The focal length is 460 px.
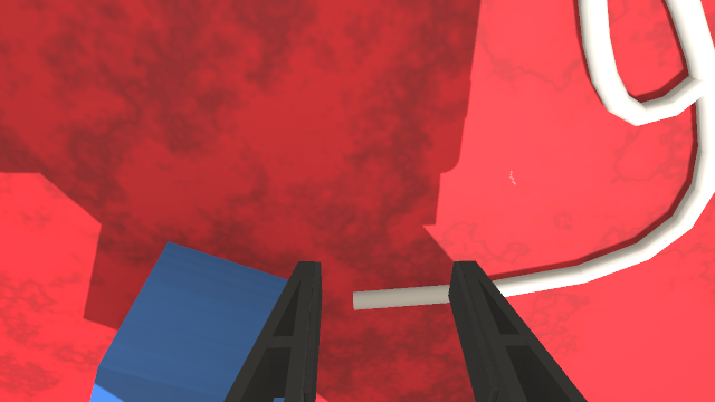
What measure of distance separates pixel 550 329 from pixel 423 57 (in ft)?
0.356

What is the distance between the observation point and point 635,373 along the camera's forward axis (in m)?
0.177

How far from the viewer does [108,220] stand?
0.136 metres

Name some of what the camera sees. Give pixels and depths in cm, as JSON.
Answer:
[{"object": "block", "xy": [187, 331], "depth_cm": 11.8}]

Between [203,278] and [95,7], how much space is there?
2.93 inches

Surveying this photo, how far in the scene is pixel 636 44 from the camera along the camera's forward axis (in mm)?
112

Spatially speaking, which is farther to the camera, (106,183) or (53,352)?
(53,352)

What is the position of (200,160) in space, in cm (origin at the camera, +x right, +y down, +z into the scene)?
(-4.3, -1.1, 12.6)

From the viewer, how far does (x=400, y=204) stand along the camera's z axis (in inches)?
5.32

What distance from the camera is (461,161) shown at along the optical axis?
0.420 feet

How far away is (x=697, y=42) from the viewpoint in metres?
0.107

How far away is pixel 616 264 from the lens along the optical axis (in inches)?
5.56

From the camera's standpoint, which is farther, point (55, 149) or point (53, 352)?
point (53, 352)

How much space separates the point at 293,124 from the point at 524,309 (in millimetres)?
101

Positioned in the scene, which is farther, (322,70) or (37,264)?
(37,264)

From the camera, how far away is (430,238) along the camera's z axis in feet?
0.464

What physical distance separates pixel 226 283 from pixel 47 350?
82mm

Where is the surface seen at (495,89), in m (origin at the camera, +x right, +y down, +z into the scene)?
(0.035, -0.028, 0.118)
